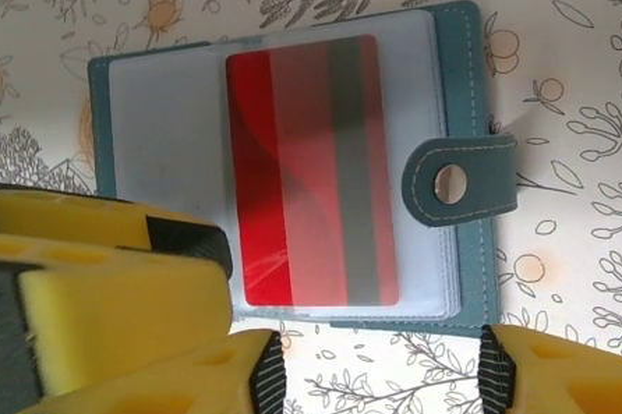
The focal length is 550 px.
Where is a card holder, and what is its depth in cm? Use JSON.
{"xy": [307, 138], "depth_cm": 18.1}
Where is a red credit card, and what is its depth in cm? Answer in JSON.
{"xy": [304, 102], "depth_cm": 18.1}
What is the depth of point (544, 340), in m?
0.08
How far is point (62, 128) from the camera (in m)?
0.24
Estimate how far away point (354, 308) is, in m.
0.18
